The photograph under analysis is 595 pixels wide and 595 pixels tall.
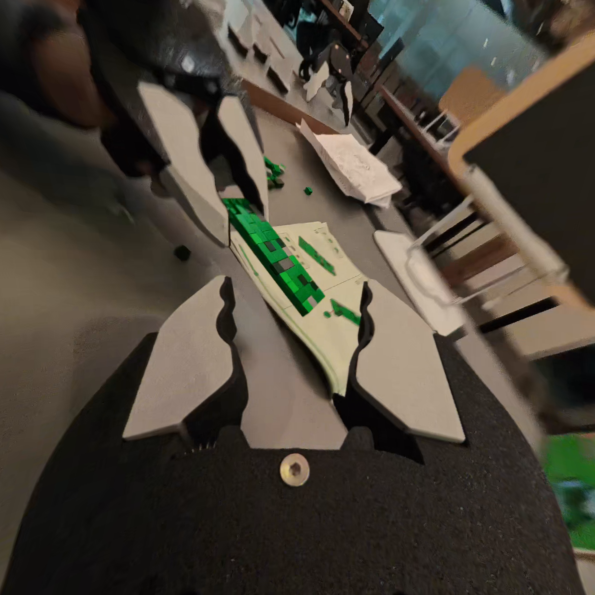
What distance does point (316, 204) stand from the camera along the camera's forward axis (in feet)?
1.332

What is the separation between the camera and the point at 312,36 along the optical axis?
262.2 cm

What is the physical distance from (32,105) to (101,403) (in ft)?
0.726

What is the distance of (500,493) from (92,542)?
0.243 ft

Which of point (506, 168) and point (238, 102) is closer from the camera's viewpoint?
point (238, 102)

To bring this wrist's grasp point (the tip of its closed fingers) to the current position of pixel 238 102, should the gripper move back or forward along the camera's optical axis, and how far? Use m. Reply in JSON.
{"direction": "forward", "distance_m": 0.035}

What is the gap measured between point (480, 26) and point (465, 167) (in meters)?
4.683

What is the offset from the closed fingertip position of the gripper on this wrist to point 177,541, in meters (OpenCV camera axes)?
(-0.020, 0.049, -0.103)

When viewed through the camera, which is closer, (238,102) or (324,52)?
(238,102)

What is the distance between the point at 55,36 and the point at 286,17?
4267 millimetres

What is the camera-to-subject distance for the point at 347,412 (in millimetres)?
223

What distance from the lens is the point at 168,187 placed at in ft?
0.487

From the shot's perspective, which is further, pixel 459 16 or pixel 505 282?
pixel 459 16

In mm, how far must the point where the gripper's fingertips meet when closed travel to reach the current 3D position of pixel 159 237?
139

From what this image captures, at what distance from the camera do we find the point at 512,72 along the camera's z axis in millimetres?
2982

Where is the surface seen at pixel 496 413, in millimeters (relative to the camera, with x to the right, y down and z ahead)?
(51, 30, 64)

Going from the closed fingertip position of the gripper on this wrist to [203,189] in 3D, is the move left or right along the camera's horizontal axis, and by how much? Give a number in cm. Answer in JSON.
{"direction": "left", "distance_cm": 5.7}

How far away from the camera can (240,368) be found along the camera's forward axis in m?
0.075

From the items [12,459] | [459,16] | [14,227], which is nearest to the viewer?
[12,459]

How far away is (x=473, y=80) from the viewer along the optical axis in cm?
146.5

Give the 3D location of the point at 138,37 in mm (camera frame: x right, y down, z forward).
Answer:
(-81, -132, 127)

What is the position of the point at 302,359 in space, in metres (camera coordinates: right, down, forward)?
(0.004, 0.057, 0.229)

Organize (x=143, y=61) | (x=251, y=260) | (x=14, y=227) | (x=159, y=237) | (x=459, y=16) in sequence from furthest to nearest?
(x=459, y=16) > (x=251, y=260) > (x=159, y=237) > (x=14, y=227) > (x=143, y=61)

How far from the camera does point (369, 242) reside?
447 millimetres

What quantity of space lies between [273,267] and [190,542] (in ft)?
0.448

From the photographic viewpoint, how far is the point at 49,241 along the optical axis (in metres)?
0.161

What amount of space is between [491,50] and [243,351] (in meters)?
4.894
